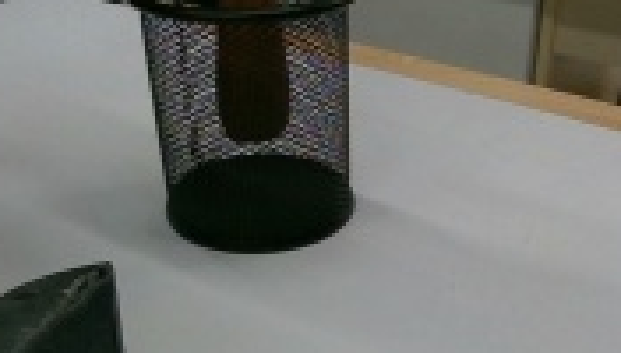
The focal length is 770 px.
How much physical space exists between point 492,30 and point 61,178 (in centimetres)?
128.7

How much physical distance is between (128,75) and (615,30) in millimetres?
1166

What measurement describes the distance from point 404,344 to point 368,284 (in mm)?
39

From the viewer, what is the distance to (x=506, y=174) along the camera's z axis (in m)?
0.383

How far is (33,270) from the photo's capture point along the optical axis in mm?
314

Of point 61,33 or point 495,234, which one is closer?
point 495,234

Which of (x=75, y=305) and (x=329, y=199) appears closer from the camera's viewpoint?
(x=75, y=305)

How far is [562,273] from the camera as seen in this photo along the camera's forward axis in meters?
0.301

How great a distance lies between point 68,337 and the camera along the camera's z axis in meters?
0.079

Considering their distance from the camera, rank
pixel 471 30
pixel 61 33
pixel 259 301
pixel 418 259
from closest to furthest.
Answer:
pixel 259 301
pixel 418 259
pixel 61 33
pixel 471 30

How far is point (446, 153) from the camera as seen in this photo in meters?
0.407

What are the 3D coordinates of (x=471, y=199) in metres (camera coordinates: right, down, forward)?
(0.077, 0.011, 0.360)

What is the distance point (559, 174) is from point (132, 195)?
0.210 meters

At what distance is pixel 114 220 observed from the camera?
1.145 ft

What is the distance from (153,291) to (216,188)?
0.048 m

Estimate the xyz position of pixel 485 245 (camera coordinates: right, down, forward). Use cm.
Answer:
(7.6, 3.0, 32.3)

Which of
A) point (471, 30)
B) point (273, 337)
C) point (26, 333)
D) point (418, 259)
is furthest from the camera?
point (471, 30)

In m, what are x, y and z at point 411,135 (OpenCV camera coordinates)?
(0.057, -0.022, 0.427)

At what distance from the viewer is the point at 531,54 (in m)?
1.516

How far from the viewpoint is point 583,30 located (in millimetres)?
1468

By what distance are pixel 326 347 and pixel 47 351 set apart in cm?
19.6

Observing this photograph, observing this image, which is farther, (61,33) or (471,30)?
(471,30)

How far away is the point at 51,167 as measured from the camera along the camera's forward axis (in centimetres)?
39.6
